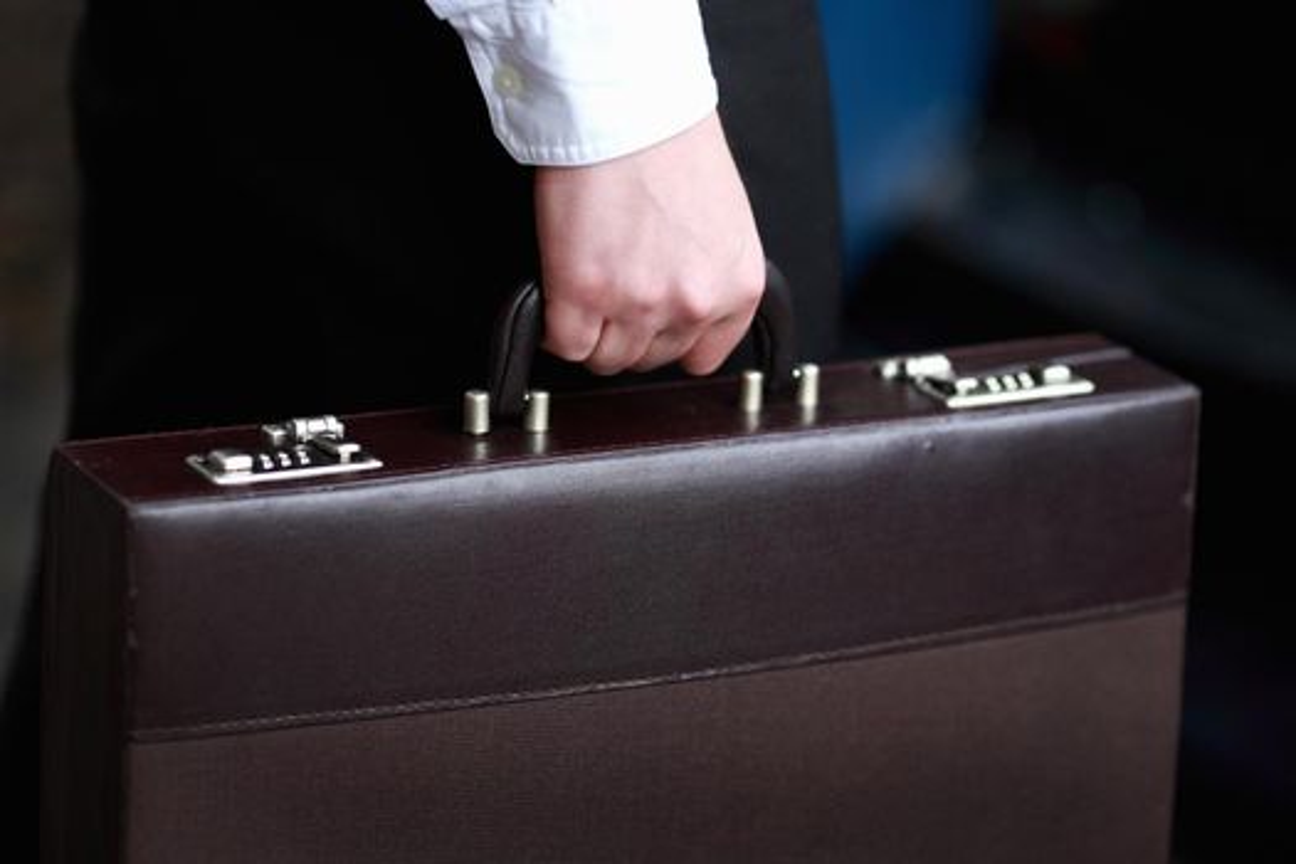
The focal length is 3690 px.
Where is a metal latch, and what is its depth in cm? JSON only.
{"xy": [986, 383], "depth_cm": 145.7}
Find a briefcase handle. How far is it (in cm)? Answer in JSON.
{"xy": [534, 324], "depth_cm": 136.1}
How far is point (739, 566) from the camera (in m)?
1.39
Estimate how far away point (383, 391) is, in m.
1.48
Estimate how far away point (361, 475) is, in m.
1.31
